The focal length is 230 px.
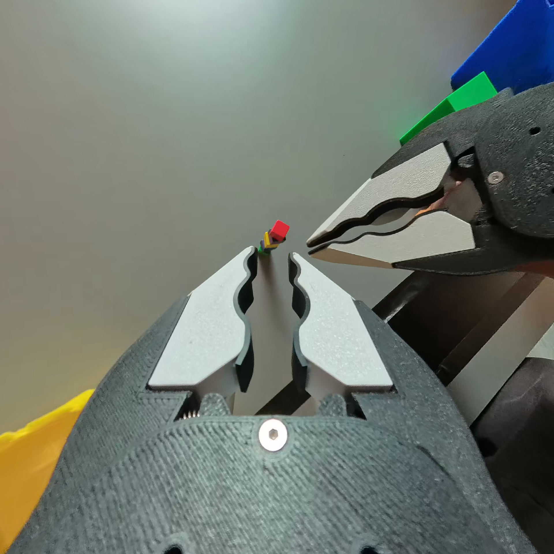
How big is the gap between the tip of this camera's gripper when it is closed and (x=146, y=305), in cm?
12.9

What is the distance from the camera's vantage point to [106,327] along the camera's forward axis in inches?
7.61

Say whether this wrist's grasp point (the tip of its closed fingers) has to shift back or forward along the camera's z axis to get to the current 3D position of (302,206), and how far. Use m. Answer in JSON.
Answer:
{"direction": "forward", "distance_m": 0.090}

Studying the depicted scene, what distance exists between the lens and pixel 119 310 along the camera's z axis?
196 millimetres

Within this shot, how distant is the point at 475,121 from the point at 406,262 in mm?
80

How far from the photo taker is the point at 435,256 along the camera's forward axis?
0.433ft

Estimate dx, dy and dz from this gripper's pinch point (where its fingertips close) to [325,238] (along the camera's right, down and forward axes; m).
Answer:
(0.037, -0.015, 0.024)

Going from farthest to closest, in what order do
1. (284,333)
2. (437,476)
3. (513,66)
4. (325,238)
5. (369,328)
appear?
(513,66), (284,333), (325,238), (369,328), (437,476)

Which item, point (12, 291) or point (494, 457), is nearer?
point (12, 291)

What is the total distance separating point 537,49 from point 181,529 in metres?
0.43

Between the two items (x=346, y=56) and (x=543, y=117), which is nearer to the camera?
(x=543, y=117)

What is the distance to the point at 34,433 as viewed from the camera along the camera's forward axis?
3.91 inches

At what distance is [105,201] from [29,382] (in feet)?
0.51

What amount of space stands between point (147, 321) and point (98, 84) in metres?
0.21

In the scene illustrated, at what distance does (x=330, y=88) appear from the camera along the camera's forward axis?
0.26m

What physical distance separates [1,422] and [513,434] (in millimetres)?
454

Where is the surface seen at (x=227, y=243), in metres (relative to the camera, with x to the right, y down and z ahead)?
(-0.047, -0.032, 0.222)

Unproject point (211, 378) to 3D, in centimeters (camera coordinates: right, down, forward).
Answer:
(-1.8, 2.9, 6.5)

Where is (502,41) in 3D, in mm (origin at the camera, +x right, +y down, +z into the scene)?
(238, -247, 245)

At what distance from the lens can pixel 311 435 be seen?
0.165ft

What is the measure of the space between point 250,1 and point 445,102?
22.8cm

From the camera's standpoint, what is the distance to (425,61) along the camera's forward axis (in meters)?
0.29

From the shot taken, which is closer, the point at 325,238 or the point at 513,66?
the point at 325,238

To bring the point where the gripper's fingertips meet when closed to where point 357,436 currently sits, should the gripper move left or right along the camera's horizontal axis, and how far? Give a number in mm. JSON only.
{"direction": "right", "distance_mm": 17}

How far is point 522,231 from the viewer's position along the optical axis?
110 mm

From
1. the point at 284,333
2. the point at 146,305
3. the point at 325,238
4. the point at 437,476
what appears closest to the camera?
the point at 437,476

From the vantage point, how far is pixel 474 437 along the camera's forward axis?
0.26 m
